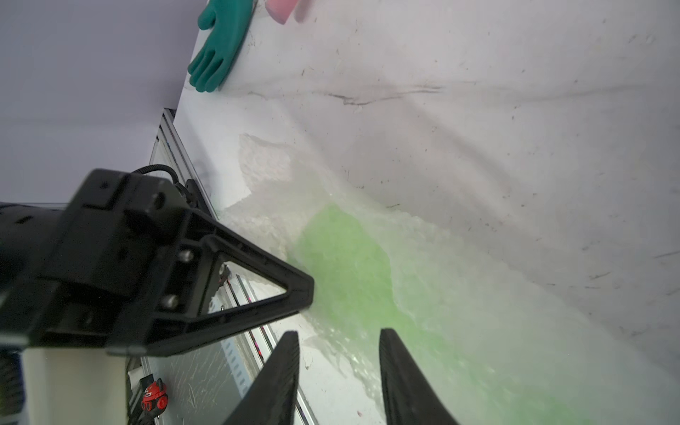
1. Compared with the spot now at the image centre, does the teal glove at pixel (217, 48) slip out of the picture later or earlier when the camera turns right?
earlier
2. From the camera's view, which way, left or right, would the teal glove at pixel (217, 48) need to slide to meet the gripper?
right
